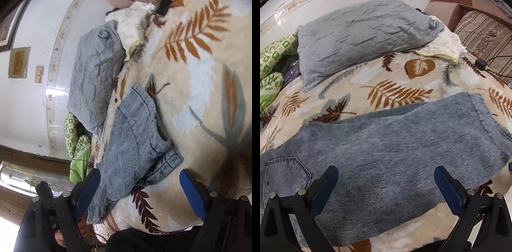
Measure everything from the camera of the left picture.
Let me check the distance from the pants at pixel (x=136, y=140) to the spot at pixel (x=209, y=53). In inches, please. 7 inches
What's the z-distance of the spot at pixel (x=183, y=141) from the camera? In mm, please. 122 millimetres
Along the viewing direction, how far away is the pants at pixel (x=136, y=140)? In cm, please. 19 centimetres
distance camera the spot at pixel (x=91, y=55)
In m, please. 0.49 metres
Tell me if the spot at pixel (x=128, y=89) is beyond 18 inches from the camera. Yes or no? no
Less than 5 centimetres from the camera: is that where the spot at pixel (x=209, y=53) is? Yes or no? no
